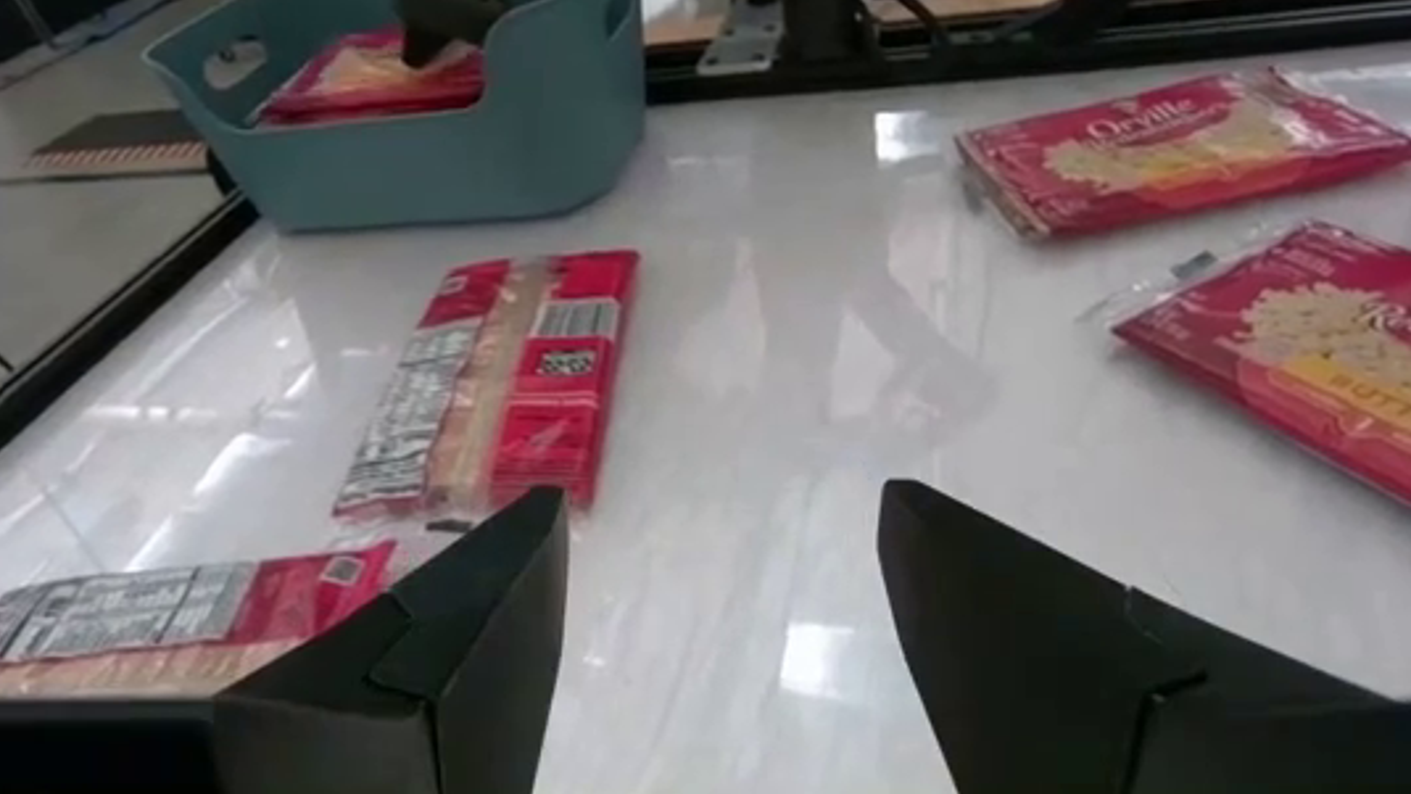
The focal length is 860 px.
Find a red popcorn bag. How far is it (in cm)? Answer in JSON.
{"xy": [1225, 138], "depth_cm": 38.7}
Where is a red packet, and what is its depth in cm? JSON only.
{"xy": [486, 428], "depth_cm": 33.2}
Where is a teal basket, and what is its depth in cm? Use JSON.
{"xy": [510, 159], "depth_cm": 45.2}
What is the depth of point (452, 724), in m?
0.063
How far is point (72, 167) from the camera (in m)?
3.468
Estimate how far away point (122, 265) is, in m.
2.643
